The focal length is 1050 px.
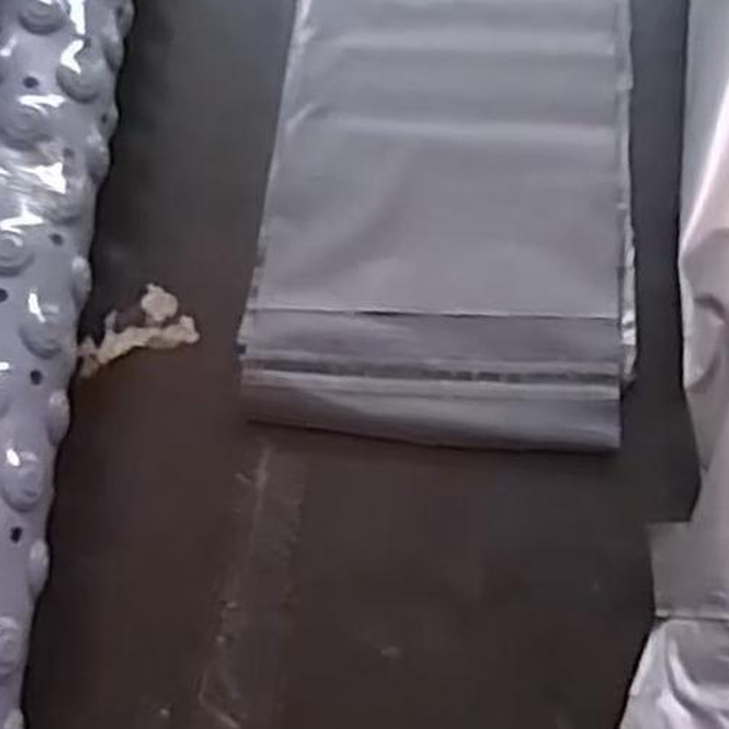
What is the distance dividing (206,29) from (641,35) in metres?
0.286

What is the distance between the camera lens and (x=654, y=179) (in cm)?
59.5

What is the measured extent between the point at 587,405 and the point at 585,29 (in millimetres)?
250

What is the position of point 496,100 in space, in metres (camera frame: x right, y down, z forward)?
(0.081, -0.161, 0.621)

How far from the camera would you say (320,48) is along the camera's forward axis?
66.1cm

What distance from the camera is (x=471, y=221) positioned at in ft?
1.955

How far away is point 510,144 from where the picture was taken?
1.992 feet

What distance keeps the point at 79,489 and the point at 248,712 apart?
5.82 inches

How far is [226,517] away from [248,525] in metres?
0.012

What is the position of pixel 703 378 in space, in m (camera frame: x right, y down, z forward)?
(0.166, 0.006, 0.502)

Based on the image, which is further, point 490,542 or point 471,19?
point 471,19

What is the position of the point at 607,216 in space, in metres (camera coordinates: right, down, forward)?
(0.139, -0.085, 0.586)

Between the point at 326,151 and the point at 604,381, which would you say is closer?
the point at 604,381

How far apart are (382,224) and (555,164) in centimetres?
10.7

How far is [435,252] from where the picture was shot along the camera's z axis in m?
0.594

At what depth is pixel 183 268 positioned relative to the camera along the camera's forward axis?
24.64 inches

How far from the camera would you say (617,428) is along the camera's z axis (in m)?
0.538

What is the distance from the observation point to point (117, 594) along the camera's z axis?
1.812 ft

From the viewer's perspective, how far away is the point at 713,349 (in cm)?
49.9

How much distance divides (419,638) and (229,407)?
0.511ft

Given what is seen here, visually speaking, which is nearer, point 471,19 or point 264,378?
point 264,378
